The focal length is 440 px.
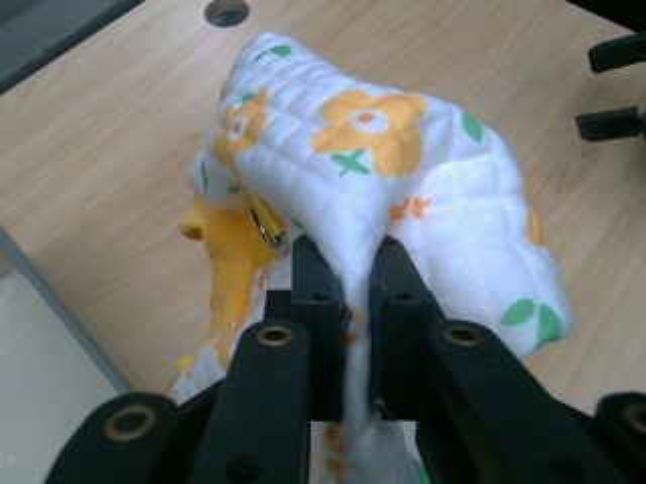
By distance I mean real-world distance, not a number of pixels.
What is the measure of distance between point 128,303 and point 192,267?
0.055m

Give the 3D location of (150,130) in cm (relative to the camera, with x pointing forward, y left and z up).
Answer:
(39.7, 16.0, 10.4)

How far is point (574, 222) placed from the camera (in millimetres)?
363

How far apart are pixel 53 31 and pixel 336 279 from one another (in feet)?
4.945

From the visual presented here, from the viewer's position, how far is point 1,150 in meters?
0.385

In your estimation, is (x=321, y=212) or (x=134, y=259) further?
(x=134, y=259)

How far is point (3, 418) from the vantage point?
28.8 centimetres

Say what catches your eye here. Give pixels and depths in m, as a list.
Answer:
- cloth [396, 190]: 0.099 m

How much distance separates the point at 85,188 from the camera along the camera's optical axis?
1.211 ft

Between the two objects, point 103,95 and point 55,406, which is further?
point 103,95

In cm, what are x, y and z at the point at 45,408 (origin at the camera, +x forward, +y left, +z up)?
(29.2, 19.3, -11.6)

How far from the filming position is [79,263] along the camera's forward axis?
1.114 feet

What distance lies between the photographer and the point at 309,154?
95 mm

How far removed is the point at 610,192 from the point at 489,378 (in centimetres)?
38.5

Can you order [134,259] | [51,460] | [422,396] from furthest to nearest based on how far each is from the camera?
[134,259] > [51,460] > [422,396]

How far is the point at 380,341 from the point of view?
0.268 feet

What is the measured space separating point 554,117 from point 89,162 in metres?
0.423

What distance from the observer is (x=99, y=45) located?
0.444 m
